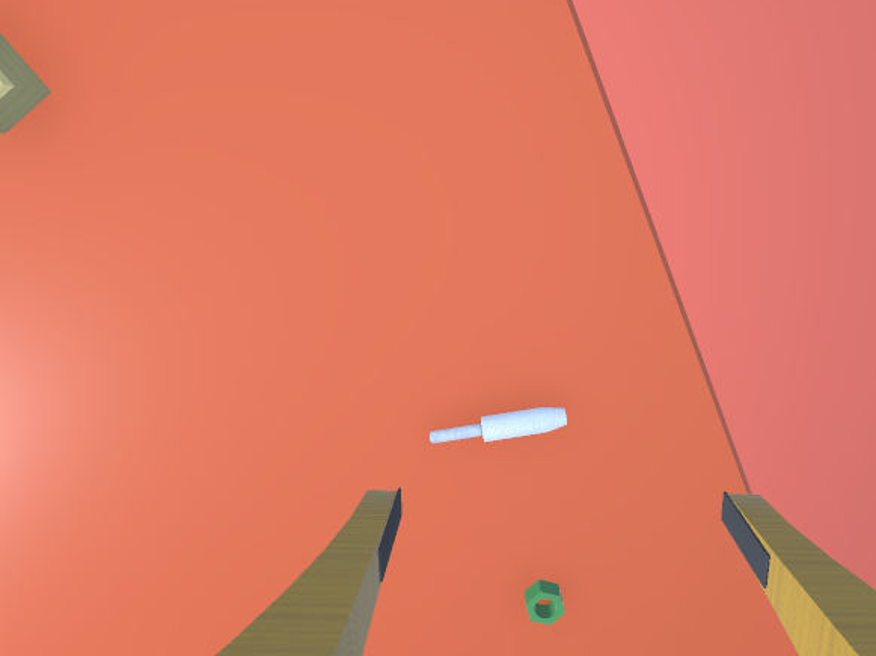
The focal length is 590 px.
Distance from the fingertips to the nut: 10.6 cm.
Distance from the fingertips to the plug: 6.0 cm.
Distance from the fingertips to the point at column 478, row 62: 12.5 cm.
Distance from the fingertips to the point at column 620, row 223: 9.2 cm.
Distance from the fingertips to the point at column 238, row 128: 14.2 cm.
